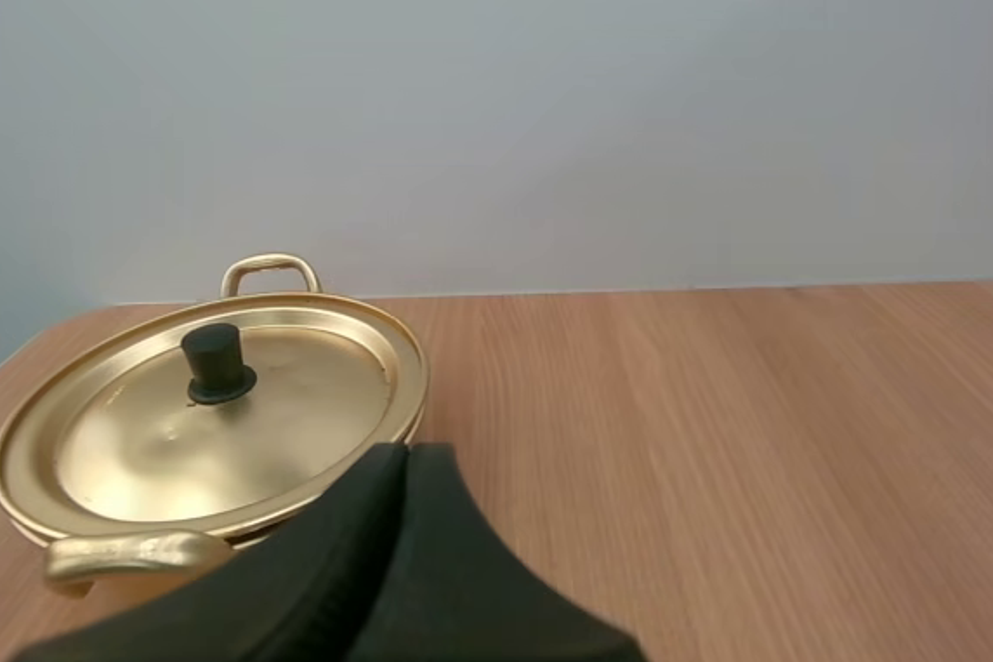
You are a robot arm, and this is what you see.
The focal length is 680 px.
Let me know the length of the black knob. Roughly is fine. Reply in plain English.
around 31 millimetres

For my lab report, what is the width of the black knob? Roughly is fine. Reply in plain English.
20 millimetres

